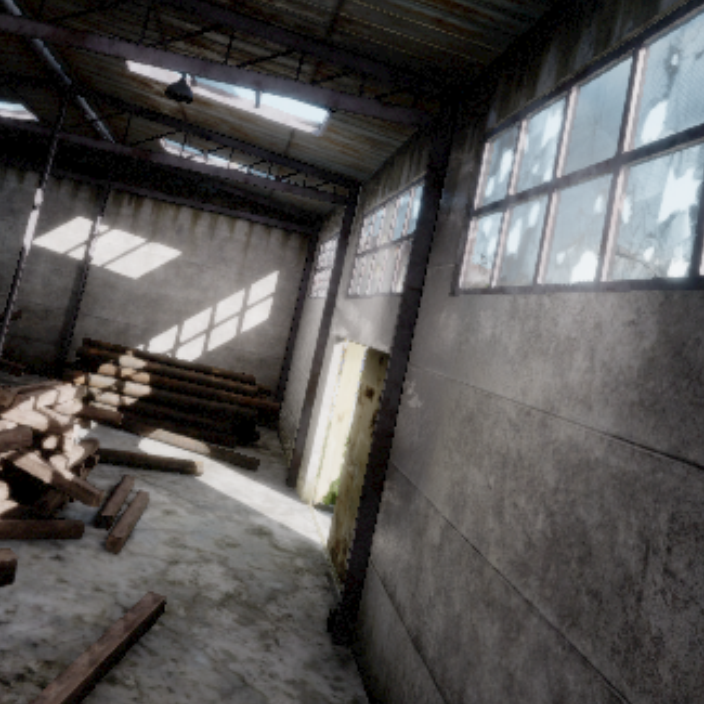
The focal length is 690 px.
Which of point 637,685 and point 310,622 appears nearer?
point 637,685

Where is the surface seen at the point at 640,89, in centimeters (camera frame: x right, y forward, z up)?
(220, 543, 206)

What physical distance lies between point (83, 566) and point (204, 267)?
1604cm

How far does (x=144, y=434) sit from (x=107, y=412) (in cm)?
612

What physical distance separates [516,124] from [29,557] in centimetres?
872

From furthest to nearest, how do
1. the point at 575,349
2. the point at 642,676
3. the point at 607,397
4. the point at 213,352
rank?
the point at 213,352 > the point at 575,349 > the point at 607,397 > the point at 642,676

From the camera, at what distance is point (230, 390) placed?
2123 cm

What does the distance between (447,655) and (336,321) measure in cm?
1073

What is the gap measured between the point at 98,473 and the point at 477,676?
10589mm

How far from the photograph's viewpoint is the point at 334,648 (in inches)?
397

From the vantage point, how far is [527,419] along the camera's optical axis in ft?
20.2

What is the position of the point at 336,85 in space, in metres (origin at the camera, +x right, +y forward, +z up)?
(-0.27, 11.19, 4.51)

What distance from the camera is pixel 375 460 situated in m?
10.1

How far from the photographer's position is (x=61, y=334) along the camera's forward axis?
954 inches

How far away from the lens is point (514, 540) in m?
6.05

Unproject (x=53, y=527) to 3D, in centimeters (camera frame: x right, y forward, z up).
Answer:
(-463, 1076, -263)

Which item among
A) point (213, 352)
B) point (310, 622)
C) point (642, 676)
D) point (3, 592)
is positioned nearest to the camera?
point (642, 676)

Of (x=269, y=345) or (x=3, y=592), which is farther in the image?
(x=269, y=345)

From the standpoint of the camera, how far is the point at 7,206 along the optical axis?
23.5 m

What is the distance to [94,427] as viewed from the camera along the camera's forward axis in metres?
18.7

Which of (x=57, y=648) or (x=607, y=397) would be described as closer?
(x=607, y=397)

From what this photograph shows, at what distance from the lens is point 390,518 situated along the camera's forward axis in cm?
949

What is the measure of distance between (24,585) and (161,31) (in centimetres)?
871
